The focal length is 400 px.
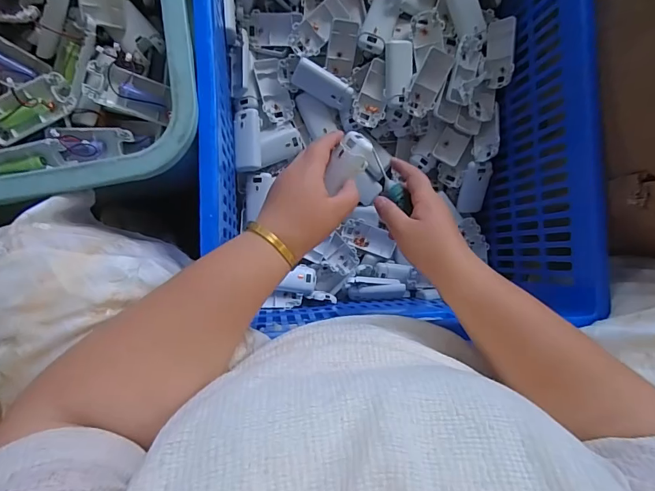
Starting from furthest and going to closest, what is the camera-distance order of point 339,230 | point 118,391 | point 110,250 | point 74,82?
1. point 339,230
2. point 74,82
3. point 110,250
4. point 118,391

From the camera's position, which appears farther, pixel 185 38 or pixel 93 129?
pixel 93 129

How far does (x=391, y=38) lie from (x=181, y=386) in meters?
0.528

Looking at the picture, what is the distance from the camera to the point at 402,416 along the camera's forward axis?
0.238 m

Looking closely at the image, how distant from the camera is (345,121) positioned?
0.635 m

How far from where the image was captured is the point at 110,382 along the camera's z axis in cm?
28.4

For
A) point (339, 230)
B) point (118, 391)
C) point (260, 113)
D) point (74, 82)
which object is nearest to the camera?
point (118, 391)

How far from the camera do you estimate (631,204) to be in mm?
432

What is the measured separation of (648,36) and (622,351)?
0.320m

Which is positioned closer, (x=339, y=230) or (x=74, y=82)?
(x=74, y=82)

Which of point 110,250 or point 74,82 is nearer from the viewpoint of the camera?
point 110,250

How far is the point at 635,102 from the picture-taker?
0.425m

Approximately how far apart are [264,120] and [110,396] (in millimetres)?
452

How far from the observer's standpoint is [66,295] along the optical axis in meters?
0.323

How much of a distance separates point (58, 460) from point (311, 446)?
6.06 inches

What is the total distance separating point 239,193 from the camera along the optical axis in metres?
0.638

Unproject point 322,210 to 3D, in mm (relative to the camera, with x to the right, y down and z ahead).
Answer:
(-5, -34, 386)

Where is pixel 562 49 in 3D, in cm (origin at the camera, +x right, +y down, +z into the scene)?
(28.6, -23.9, 48.9)

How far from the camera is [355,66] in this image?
60.4 centimetres

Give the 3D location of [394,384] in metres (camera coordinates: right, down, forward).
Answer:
(0.044, 0.091, 0.263)

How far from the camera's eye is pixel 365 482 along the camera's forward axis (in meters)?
0.199

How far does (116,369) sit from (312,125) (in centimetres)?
46.4

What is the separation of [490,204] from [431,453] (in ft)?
1.715
